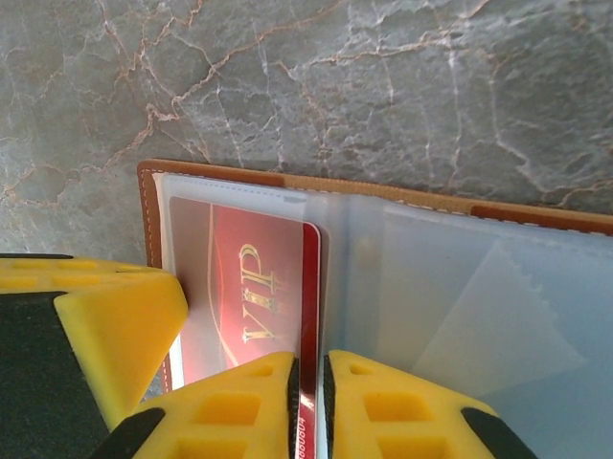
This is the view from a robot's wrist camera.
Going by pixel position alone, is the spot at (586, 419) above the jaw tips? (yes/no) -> No.
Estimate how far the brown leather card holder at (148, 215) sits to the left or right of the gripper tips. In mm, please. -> 54 mm to the left.
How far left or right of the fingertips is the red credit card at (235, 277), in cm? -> It's 2.1 cm to the left.
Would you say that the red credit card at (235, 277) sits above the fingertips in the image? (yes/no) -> Yes.
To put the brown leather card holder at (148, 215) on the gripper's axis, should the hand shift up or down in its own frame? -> Move up.
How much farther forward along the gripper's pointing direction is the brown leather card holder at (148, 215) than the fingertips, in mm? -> That'd be 45 mm.
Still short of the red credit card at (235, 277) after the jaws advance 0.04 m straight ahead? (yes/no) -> no
